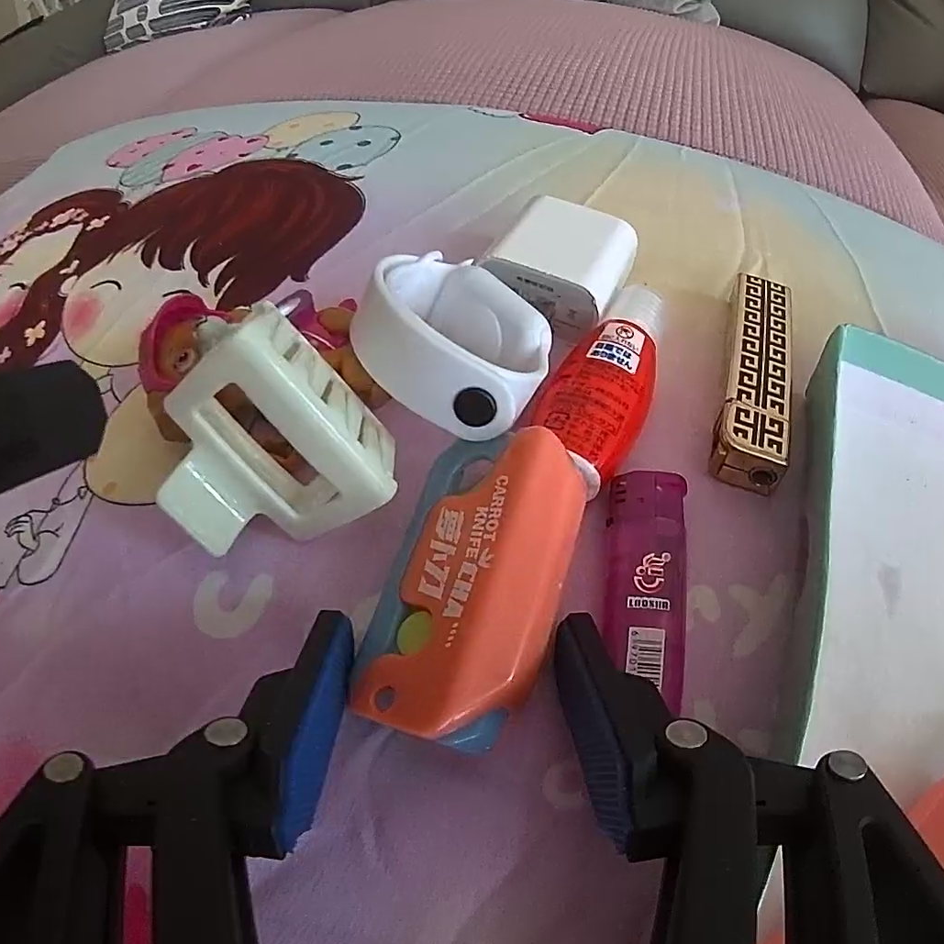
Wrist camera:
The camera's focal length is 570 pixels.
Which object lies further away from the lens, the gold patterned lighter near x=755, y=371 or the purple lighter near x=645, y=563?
gold patterned lighter
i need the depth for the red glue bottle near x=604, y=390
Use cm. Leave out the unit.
14.1
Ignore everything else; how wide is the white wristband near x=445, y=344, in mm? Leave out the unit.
48
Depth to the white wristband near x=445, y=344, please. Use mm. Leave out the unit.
121
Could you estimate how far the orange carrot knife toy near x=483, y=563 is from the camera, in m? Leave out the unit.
0.107
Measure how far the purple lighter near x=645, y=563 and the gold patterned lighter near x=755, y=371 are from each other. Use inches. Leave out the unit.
2.8
